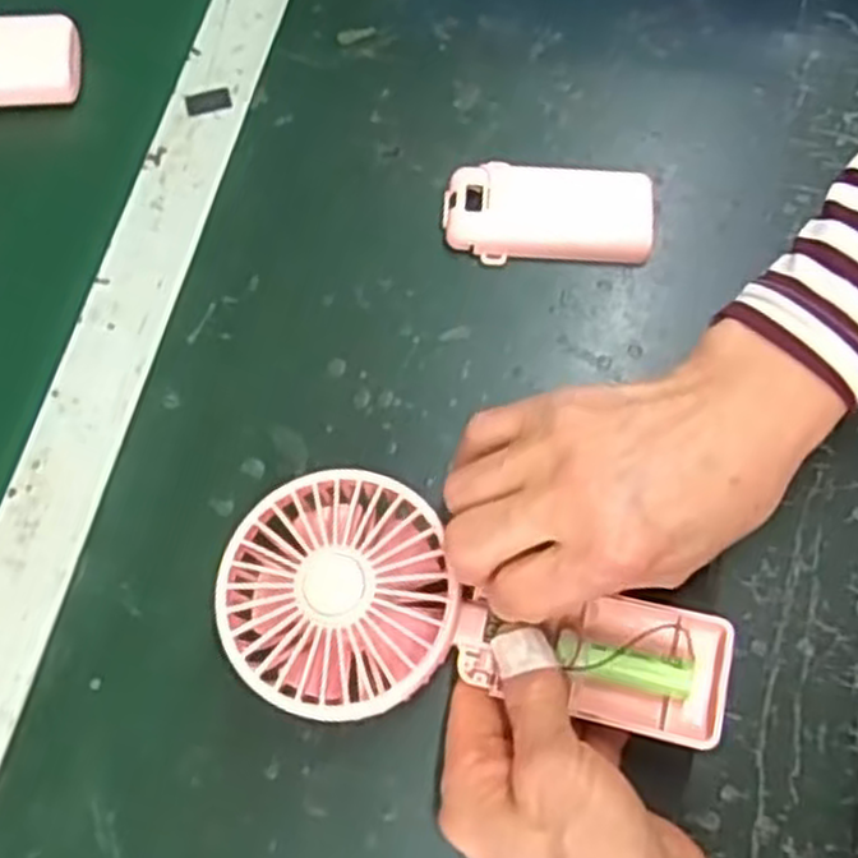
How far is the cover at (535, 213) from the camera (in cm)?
45.3
